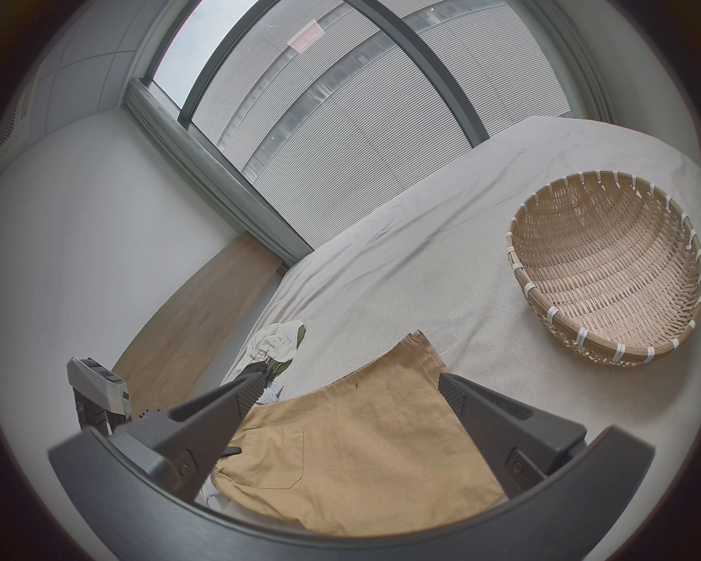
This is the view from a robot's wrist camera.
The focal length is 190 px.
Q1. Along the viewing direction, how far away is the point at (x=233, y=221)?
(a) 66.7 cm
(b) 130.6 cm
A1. b

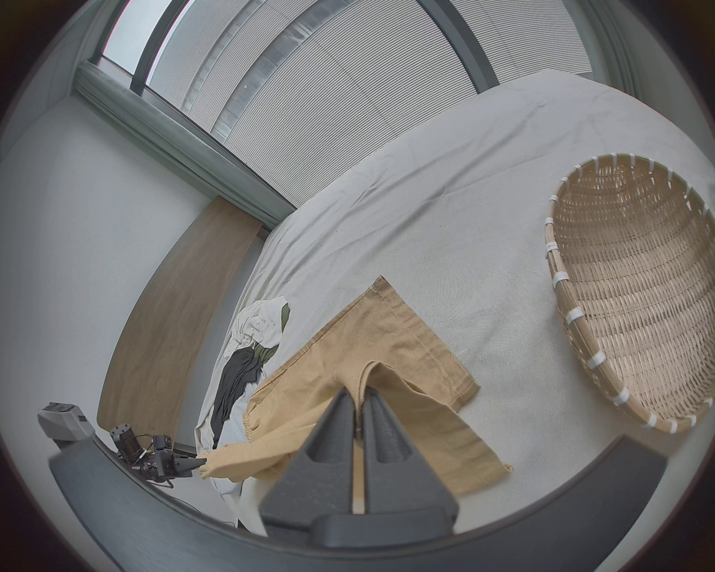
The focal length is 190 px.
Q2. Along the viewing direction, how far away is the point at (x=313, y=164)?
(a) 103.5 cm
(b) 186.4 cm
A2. a

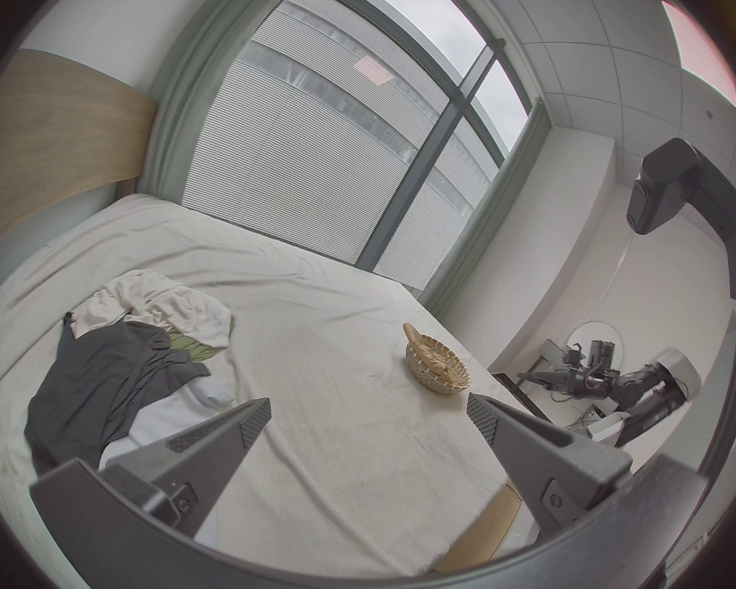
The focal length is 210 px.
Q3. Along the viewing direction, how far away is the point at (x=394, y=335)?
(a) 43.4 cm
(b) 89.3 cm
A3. b

